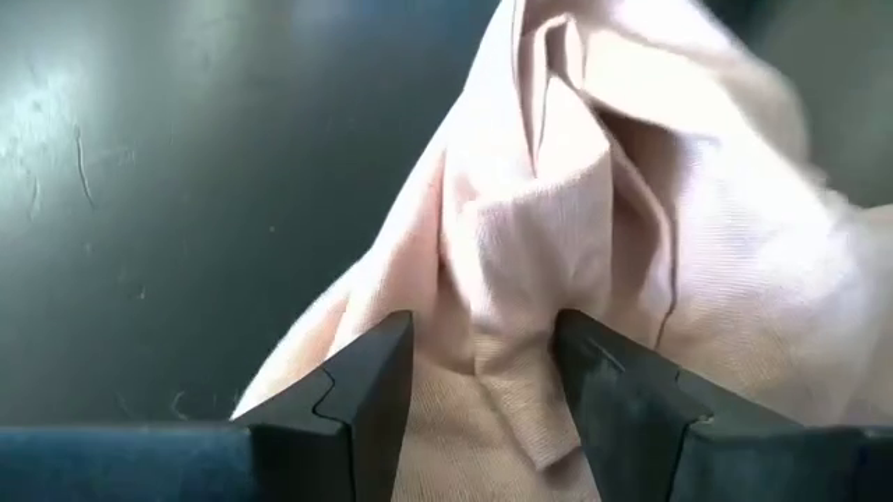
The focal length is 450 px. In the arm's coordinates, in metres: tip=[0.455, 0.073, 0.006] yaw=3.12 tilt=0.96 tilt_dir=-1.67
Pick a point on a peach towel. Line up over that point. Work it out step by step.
Peach towel: pixel (593, 215)
Going straight down, the gripper lands at: (491, 334)
Offset right in the image ≈ 0.021 m
Offset up in the image ≈ 0.020 m
Image right, in the arm's axes = (cos(yaw), sin(yaw)) = (cos(3.12), sin(3.12)) = (-1.000, 0.022)
Image up, in the arm's axes = (-sin(yaw), cos(yaw)) = (-0.022, -1.000)
Move = offset right × image right + offset up × image up = 0.021 × (-1.000, 0.022) + 0.020 × (-0.022, -1.000) = (-0.021, -0.020) m
New position = tip + move = (0.455, 0.073) + (-0.021, -0.020) = (0.434, 0.053) m
Distance to move = √((-0.021)² + (-0.020)²) = 0.029 m
Already lined up (within 0.02 m)? 0.029 ≥ 0.02, so no
